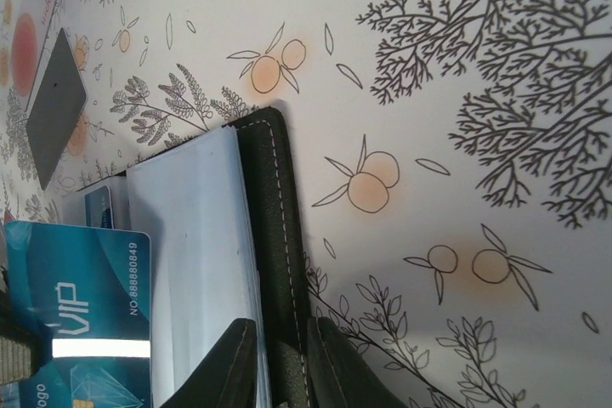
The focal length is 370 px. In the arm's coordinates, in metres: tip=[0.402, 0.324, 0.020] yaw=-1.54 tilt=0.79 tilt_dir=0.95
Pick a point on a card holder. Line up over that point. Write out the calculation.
Card holder: at (270, 188)
Going straight down, the gripper lands at: (289, 336)
Offset right in the image ~ -0.006 m
Offset up in the image ~ 0.039 m
Image right, in the arm's axes = (cos(yaw), sin(yaw)) = (cos(-1.54), sin(-1.54)) = (0.031, -1.000)
Image up, in the arm's axes = (-sin(yaw), cos(yaw)) = (1.000, 0.031)
Move = offset right * image right + offset up * image up = -0.006 * (0.031, -1.000) + 0.039 * (1.000, 0.031) = (0.039, 0.007) m
Target = tip + move = (0.402, 0.324) + (0.039, 0.007) = (0.441, 0.331) m
Distance to move = sqrt(0.039**2 + 0.007**2) = 0.040 m
Lined up before the move (within 0.02 m)? 0.040 >= 0.02, so no
